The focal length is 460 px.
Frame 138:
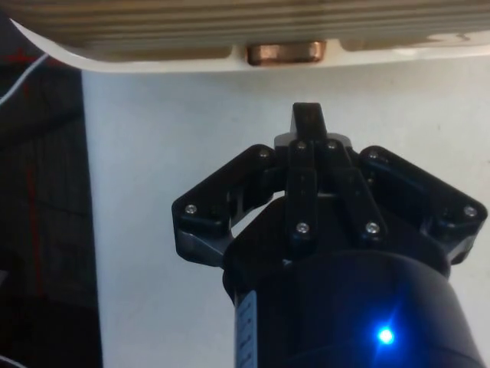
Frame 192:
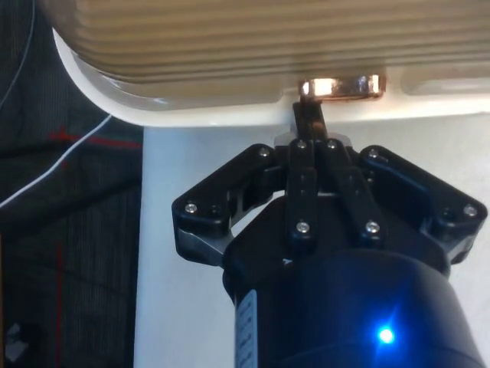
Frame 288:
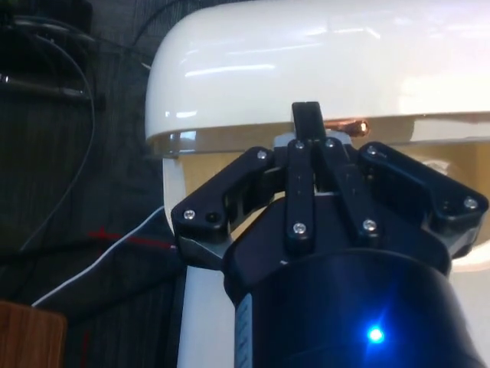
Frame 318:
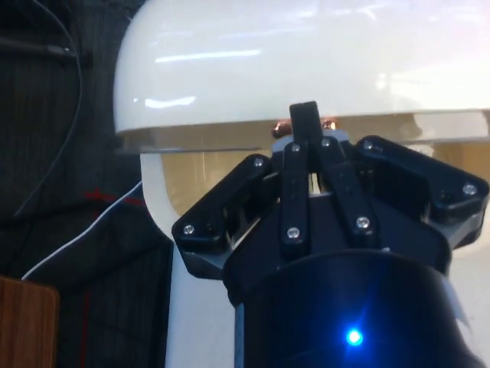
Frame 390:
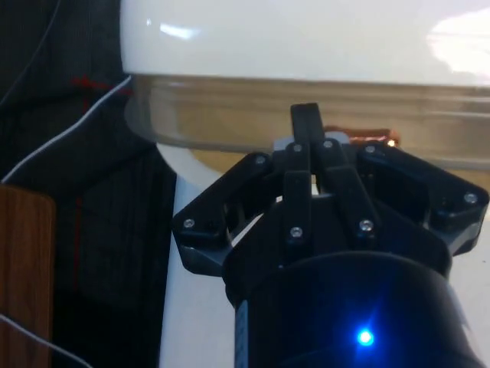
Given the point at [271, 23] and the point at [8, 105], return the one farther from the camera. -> The point at [8, 105]
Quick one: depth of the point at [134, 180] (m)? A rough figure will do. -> 1.5 m
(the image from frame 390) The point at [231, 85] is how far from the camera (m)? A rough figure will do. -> 0.3 m
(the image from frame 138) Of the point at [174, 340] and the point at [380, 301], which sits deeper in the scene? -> The point at [174, 340]
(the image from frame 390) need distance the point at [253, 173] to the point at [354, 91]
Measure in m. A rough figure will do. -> 0.1 m
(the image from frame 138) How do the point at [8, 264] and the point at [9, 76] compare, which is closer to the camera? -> The point at [9, 76]
